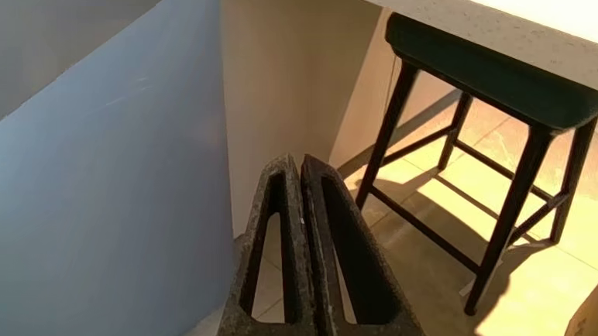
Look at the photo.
Prompt: Would you say the point at (335,37) is behind the point at (49,89), depth-wise, from the camera's view?
[1] Yes
[2] No
Response: 1

Prompt: camera to the point at (73,253) distance pls
[1] 1391mm
[2] 768mm
Response: 2

Prompt: How far is the point at (126,228) from the point at (290,83)?
[1] 528mm
[2] 986mm
Response: 1

Prompt: If I drew a straight line from the point at (335,37) to the point at (128,39), how long would it be?
[1] 1384mm
[2] 653mm
Response: 2

Prompt: Which is closer to where the photo was taken from, the point at (128,39) or the point at (290,83)?
[1] the point at (290,83)
[2] the point at (128,39)
Response: 2

Prompt: What is the depth value of the point at (449,270)?
[1] 1405mm
[2] 1969mm
[3] 1002mm
Response: 1

Prompt: Straight-line distance, the point at (49,89) to the point at (73,253)?
[1] 168mm
[2] 288mm
[3] 497mm
[4] 855mm
Response: 2

